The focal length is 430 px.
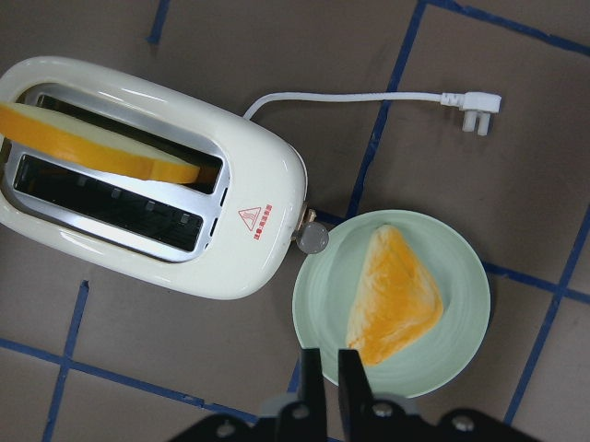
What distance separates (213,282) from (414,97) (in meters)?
0.274

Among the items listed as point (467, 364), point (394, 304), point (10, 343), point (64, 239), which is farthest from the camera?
point (10, 343)

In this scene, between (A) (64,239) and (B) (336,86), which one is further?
(B) (336,86)

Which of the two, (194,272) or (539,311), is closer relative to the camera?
(194,272)

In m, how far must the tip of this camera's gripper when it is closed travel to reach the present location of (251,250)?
0.142

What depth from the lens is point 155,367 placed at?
46.7 centimetres

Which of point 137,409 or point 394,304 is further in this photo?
point 137,409

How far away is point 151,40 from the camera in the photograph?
0.429 m

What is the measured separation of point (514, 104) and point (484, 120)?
43mm

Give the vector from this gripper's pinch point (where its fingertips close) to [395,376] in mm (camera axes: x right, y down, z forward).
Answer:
(92, 106, 293)

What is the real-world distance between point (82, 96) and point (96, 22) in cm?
20.1

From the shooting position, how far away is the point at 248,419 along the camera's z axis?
0.472 meters

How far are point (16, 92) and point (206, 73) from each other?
0.626 ft

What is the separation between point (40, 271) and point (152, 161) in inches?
11.74

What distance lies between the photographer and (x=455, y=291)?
0.443 meters

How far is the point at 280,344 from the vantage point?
462 mm

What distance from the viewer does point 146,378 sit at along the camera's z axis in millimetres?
469

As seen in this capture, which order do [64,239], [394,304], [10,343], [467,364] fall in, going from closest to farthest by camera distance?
[64,239], [394,304], [467,364], [10,343]

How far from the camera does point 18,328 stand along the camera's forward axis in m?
0.465

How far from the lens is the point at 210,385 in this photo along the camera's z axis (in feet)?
1.537

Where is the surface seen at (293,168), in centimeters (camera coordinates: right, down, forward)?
(-0.2, -3.5, 28.9)

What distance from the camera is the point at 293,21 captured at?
1.393 ft

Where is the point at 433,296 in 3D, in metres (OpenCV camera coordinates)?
(0.133, 0.074, 0.419)

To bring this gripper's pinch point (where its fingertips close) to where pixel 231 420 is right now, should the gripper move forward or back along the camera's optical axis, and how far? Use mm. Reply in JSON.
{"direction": "back", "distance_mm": 53}

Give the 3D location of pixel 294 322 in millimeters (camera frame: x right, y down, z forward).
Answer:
(-2, 103, 432)

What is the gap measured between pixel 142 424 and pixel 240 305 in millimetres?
176

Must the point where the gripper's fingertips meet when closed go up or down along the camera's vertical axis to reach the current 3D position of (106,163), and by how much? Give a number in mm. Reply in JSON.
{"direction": "up", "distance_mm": 87}
